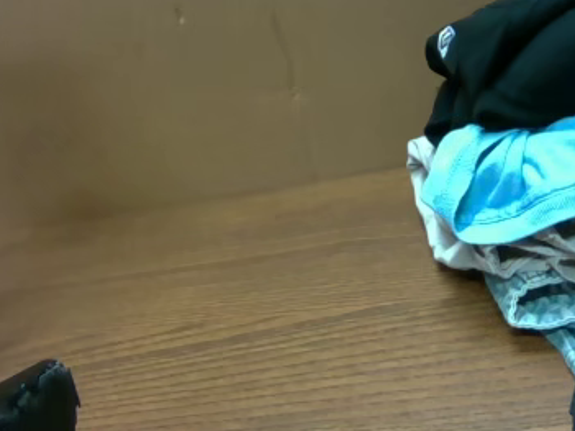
Next: the brown wall at (131, 51) or the spot at (443, 276), which is closer to the camera? Answer: The spot at (443, 276)
How far away from the viewer does the spot at (292, 294) sit? Answer: About 45.5 centimeters
What's the depth of the spot at (567, 353) in this frame? Answer: About 30.5 centimeters
what's the real distance the brown wall at (131, 51) to the spot at (184, 23) Answer: About 7.2 centimeters
